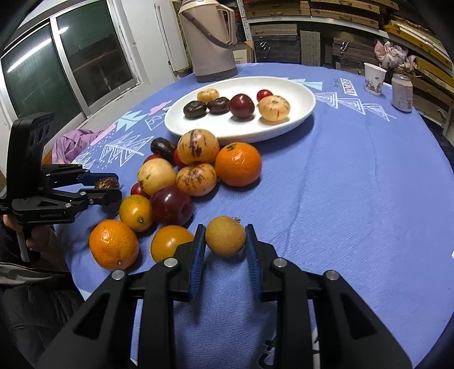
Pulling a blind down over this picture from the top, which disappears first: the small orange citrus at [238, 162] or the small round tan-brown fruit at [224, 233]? The small orange citrus
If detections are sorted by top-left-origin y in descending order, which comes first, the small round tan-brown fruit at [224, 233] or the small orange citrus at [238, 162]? The small round tan-brown fruit
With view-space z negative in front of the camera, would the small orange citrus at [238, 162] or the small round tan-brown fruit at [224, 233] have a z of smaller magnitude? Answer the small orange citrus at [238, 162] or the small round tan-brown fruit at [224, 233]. The small round tan-brown fruit
